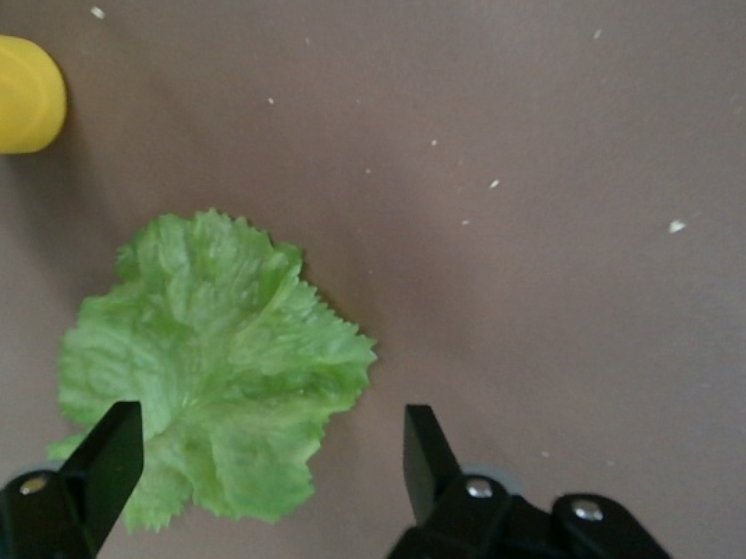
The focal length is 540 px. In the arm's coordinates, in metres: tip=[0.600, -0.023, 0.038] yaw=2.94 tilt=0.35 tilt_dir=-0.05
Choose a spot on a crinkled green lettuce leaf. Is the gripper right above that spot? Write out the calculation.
Crinkled green lettuce leaf: pixel (240, 365)
Where the gripper would land: (311, 379)
Offset right in the picture ≈ -0.028 m
Offset up in the picture ≈ 0.001 m
Picture right, in the arm's axes = (cos(yaw), sin(yaw)) = (cos(2.94), sin(2.94)) = (-0.980, 0.200)
Picture up, in the arm's axes = (-sin(yaw), cos(yaw)) = (-0.200, -0.980)
Move = offset right × picture right + offset up × picture up = -0.028 × (-0.980, 0.200) + 0.001 × (-0.200, -0.980) = (0.027, -0.007) m
New position = tip + move = (0.600, -0.023) + (0.027, -0.007) = (0.627, -0.030) m
Distance to move = √(0.027² + (-0.007)²) = 0.028 m
Lined up (within 0.02 m)? 0.028 ≥ 0.02, so no
